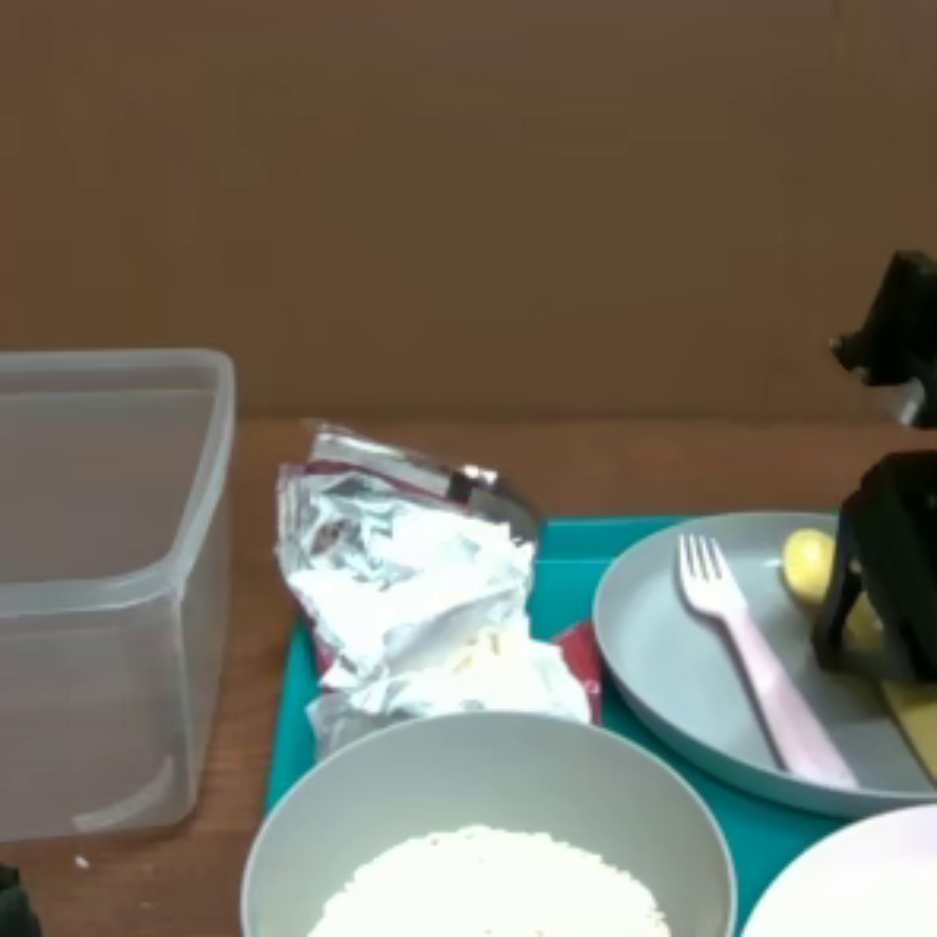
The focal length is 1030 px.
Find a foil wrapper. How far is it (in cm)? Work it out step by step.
Position in the image: (409, 533)
Endpoints: (303, 605), (532, 558)
Size in pixels = sqrt((532 - 303)**2 + (605 - 558)**2) = 234 px
Real size ~ 8.6 cm
Distance from the camera = focal length * real size / size in pixels = 1030 * 8.6 / 234 = 37.9 cm
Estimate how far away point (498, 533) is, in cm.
38.9
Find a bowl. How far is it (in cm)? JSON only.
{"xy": [501, 770], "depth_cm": 30.3}
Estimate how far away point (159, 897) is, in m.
0.302
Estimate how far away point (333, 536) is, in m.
0.386
